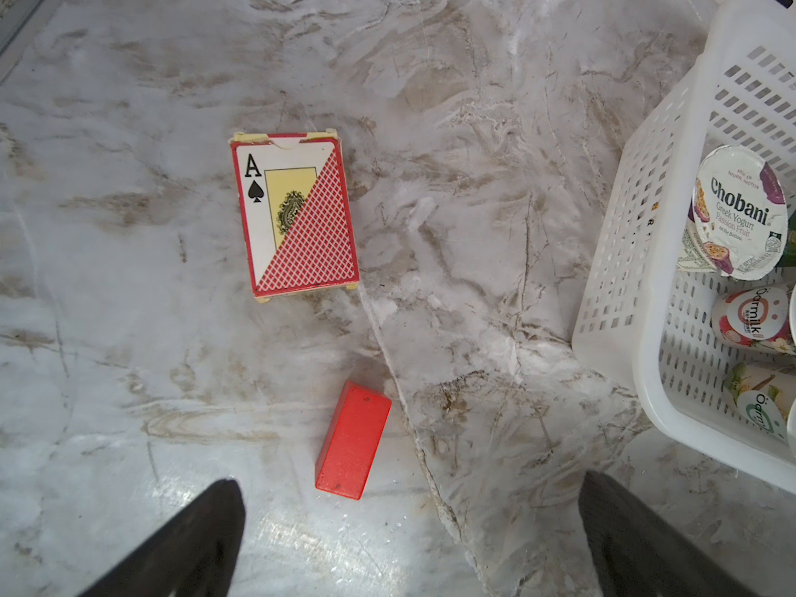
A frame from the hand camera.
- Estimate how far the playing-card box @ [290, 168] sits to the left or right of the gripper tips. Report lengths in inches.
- Approximately 3.0 in left.
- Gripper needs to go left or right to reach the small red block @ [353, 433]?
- Looks like left.
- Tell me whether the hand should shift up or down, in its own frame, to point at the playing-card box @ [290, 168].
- Go up.
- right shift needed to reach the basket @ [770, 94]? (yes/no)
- Yes
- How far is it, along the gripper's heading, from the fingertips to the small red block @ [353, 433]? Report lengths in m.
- Around 0.088 m to go.
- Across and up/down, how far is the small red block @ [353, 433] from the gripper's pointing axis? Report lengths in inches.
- The gripper should go 1.4 in left and 2.9 in down.
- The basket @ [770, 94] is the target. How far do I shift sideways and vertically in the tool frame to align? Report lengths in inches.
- To center the basket @ [770, 94] on the tool axis, the gripper moves 9.4 in right and 3.7 in up.
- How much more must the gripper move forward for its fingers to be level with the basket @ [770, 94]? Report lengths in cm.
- 20.5 cm ahead.
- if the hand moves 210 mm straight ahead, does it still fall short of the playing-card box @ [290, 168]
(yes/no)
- No
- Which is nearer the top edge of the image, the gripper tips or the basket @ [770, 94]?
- The basket @ [770, 94] is nearer the top of the image than the gripper tips.
